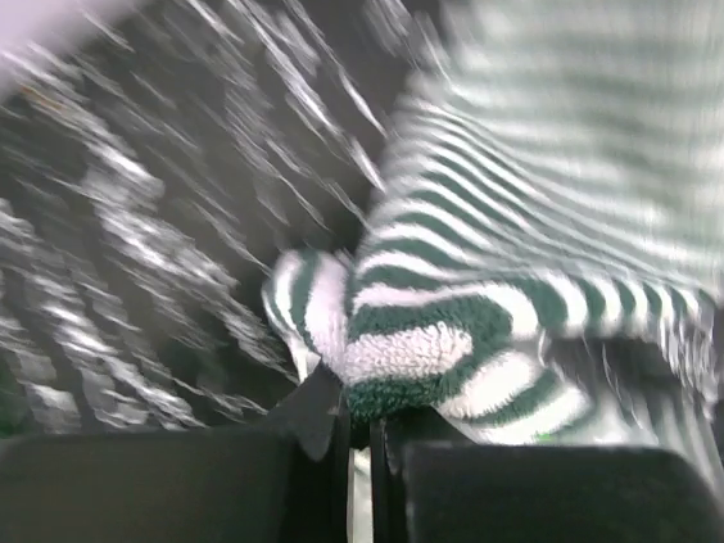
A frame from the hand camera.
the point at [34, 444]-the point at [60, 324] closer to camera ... The point at [34, 444]
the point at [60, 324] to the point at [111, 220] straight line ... 4.6 inches
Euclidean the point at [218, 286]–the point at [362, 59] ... 11.2 inches
